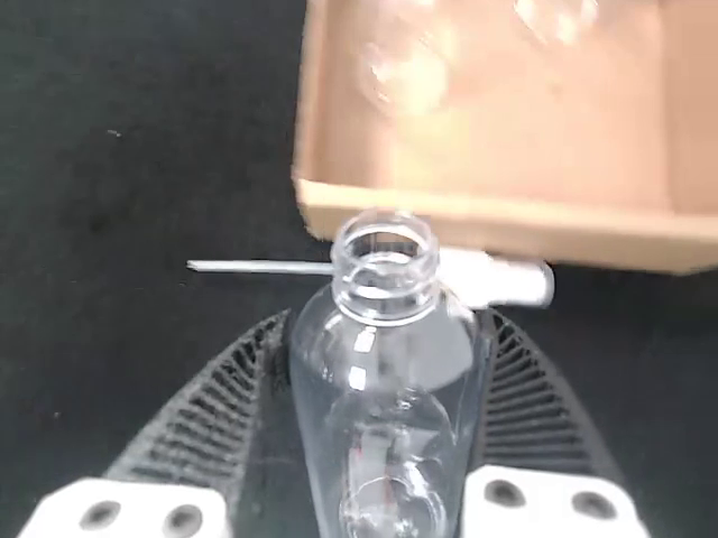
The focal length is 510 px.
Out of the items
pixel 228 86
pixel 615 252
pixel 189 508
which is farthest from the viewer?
pixel 228 86

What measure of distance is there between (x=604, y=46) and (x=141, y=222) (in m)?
0.217

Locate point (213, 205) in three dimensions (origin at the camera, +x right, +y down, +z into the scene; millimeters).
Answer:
(-58, -24, 213)

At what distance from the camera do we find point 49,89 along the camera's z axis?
222 mm

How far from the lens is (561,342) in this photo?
0.673 feet

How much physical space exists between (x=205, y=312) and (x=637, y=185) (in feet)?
0.615

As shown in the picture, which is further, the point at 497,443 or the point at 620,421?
the point at 620,421

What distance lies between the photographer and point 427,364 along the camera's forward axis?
4.25 inches

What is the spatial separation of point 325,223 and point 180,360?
0.082 m

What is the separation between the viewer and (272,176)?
21.6cm

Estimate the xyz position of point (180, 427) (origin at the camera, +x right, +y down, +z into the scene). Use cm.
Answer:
(-3.2, 3.0, 9.4)

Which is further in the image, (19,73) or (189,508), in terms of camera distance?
(19,73)

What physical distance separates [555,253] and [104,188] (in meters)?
0.182

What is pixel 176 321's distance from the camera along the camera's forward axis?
0.669ft

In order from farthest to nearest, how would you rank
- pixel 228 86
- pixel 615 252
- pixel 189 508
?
pixel 228 86 > pixel 615 252 > pixel 189 508

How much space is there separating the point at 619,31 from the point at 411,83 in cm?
9.8

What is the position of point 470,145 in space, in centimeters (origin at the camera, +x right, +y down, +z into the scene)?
(5.1, -5.0, 21.9)

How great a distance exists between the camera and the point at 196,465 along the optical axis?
0.285 feet

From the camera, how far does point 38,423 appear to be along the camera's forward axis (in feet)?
0.645

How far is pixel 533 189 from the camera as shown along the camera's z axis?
21.5cm

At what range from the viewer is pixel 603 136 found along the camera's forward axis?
221 mm

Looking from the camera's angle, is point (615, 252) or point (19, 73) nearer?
point (615, 252)

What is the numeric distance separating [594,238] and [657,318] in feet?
0.233
